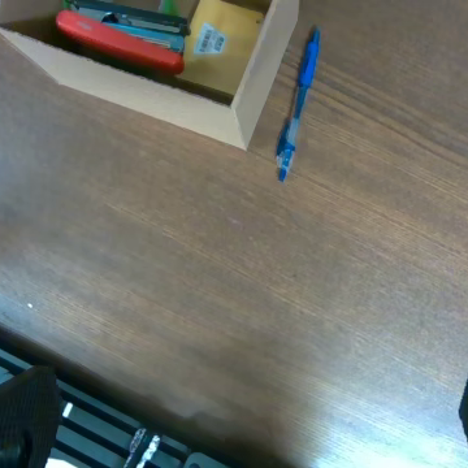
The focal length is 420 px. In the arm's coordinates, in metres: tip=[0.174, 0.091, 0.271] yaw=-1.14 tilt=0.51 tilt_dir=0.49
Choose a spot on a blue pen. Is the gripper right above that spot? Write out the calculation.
Blue pen: pixel (285, 154)
Going straight down, the gripper lands at: (274, 297)
Gap right in the image ≈ 0.010 m
Gap up in the image ≈ 0.129 m
Image right, in the arm's axes = (cos(yaw), sin(yaw)) = (cos(-1.14), sin(-1.14)) = (0.418, -0.909)
Image up, in the arm's axes = (-sin(yaw), cos(yaw)) = (0.909, 0.418)
Move = gap right × image right + gap up × image up = 0.010 × (0.418, -0.909) + 0.129 × (0.909, 0.418) = (0.121, 0.045) m
Target = tip + move = (0.174, 0.091) + (0.121, 0.045) = (0.295, 0.136) m
Distance to move = √(0.121² + 0.045²) = 0.129 m
Lined up (within 0.02 m)? 0.129 ≥ 0.02, so no
